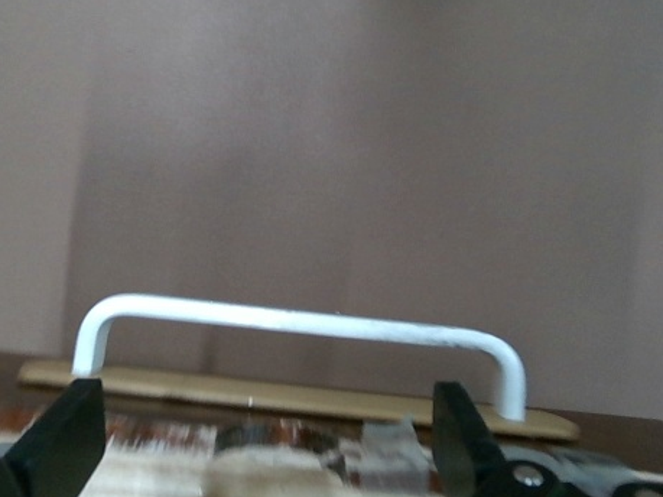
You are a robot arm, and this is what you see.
1. Need the left-right offset of the white bar at (120,305) wrt the fingertips. In millimeters, please. Count right as positive.
-64
2. Report the white bar at (120,305)'s offset above or below the gripper's aim line in the gripper's own frame. In millimeters, please. Positive means up.
13
3. What forward advance puts the fingertips level with the white bar at (120,305)? In millimeters, please.
65
